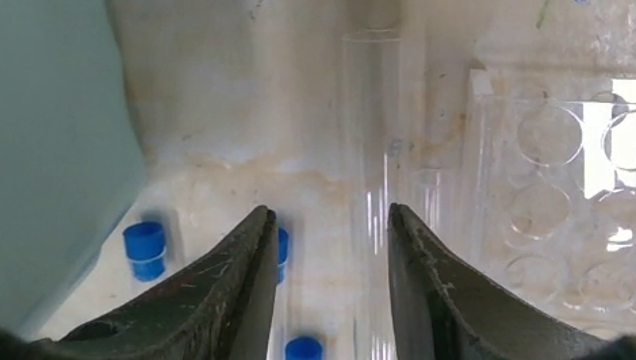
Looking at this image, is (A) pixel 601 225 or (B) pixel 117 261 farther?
(B) pixel 117 261

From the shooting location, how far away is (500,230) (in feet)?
0.583

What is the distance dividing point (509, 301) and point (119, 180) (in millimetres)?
124

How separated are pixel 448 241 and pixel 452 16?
0.069 m

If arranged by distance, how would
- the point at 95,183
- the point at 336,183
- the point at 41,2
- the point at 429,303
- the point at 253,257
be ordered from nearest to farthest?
the point at 429,303, the point at 253,257, the point at 41,2, the point at 95,183, the point at 336,183

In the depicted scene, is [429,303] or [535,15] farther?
[535,15]

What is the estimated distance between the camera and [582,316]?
182mm

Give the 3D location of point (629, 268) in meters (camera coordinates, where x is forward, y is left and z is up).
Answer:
(0.173, -0.094, -0.027)

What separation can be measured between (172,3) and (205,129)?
0.039 meters

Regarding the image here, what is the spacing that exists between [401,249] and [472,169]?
6.3 cm

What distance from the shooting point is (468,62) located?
0.526 ft

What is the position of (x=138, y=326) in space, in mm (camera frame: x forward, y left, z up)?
(77, 23, -18)

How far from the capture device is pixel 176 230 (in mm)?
202

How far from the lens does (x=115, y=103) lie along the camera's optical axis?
17.3 centimetres

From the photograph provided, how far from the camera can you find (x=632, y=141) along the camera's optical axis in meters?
0.159

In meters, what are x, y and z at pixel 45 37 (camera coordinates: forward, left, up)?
(0.136, 0.063, 0.033)

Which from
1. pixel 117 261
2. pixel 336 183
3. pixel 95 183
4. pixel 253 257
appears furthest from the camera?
pixel 117 261

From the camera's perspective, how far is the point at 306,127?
17.8cm

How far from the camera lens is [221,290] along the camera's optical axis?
0.092m

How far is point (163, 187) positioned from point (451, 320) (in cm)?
13.7

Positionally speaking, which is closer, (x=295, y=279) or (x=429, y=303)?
(x=429, y=303)

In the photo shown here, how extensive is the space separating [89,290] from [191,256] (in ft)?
0.146

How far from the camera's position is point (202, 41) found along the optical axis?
0.573ft
